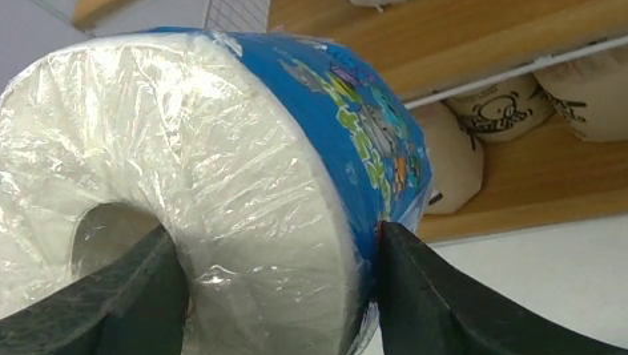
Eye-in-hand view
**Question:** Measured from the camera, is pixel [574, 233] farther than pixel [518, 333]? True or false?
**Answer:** True

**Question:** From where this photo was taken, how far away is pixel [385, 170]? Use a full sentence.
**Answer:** In this image, the depth of pixel [385, 170] is roughly 0.144 meters.

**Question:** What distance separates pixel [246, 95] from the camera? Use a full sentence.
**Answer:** In this image, the depth of pixel [246, 95] is roughly 0.115 meters.

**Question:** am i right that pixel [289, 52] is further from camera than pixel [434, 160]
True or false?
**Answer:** False

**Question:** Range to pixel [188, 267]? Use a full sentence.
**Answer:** The range from the camera to pixel [188, 267] is 0.124 meters.

